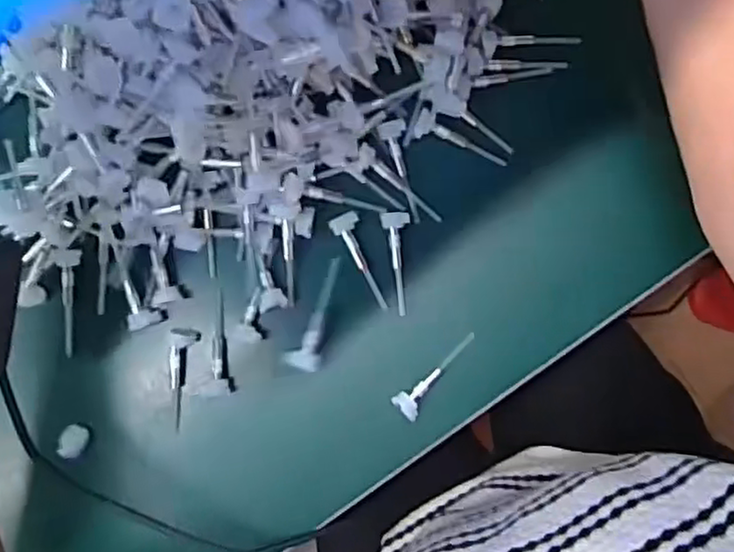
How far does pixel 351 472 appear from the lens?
0.440 meters

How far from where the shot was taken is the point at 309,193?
1.377 ft

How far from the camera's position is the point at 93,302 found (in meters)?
0.447

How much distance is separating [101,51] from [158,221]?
104 millimetres

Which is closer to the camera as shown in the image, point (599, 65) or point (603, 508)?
point (603, 508)

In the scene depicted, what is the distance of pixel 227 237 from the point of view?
0.443 m

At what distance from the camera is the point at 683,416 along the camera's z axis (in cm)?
64.7

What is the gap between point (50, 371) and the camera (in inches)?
17.60

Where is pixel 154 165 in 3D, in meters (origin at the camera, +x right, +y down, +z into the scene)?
(-0.130, -0.068, 0.425)

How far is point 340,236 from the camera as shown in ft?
1.422

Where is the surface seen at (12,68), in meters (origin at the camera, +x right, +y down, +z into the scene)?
(-0.209, -0.122, 0.412)

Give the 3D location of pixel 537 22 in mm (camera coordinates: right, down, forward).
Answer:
(113, -168, 445)

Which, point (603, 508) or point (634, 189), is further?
point (634, 189)

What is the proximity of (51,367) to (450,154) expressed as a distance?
0.290m

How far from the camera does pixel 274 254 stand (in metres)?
0.435

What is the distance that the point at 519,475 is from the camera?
535 millimetres

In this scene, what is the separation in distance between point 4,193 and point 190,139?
125mm

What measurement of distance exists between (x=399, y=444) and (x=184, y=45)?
0.268 meters

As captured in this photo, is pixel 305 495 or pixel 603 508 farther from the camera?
pixel 305 495

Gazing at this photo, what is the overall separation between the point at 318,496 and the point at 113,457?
13.3cm

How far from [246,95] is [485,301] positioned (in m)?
0.199
